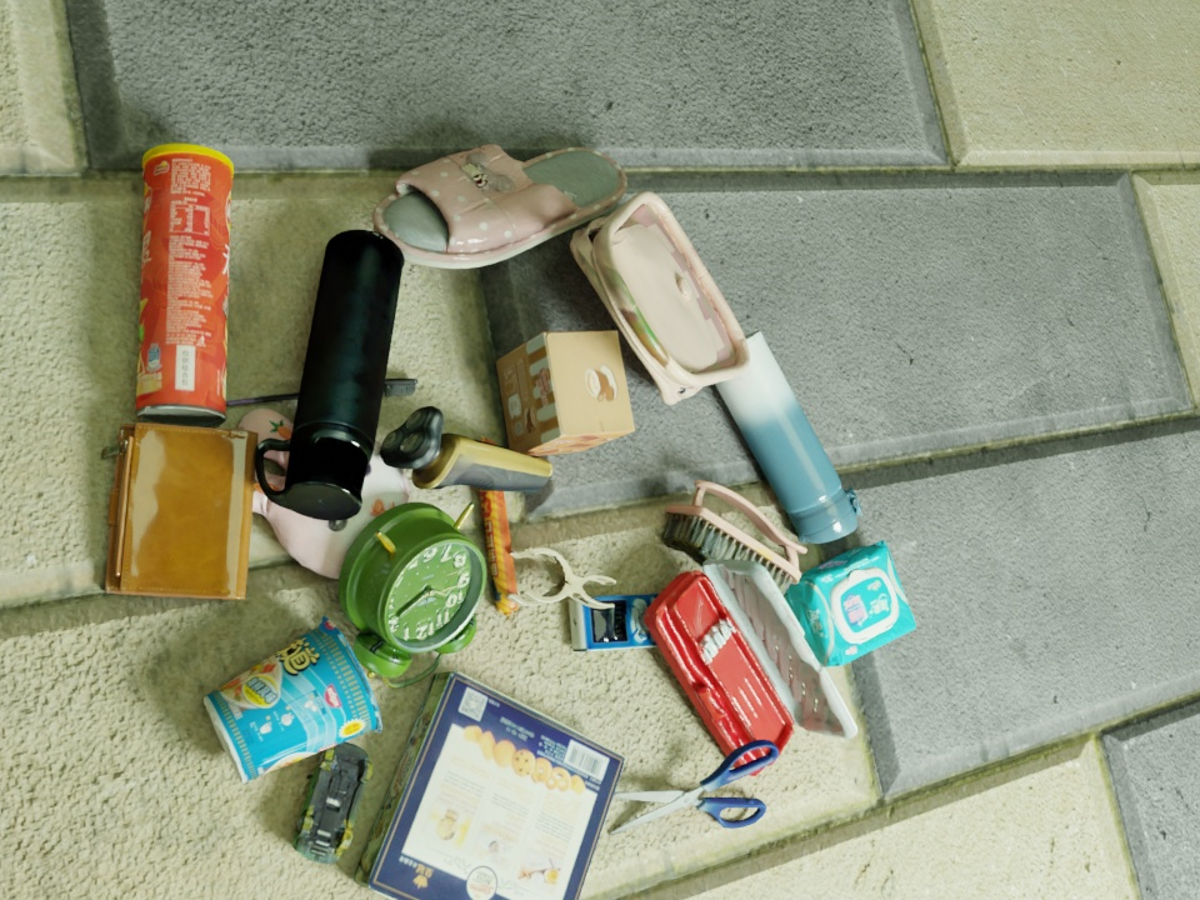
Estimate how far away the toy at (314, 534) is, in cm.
92.7
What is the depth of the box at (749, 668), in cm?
102.6
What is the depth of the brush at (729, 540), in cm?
109.0
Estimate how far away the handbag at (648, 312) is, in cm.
100.6
